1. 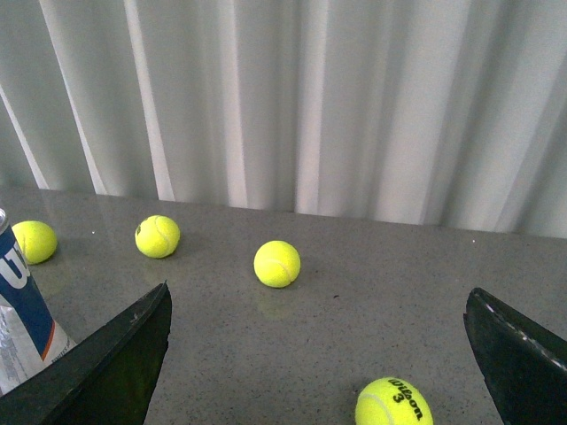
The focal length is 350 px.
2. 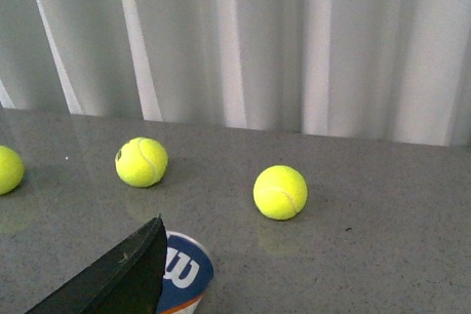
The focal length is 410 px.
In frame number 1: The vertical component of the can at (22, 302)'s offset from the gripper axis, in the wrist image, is 0.124m down.
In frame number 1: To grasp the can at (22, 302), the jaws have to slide left.
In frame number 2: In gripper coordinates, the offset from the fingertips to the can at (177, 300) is 0.118m left, 0.244m down and 0.173m forward.
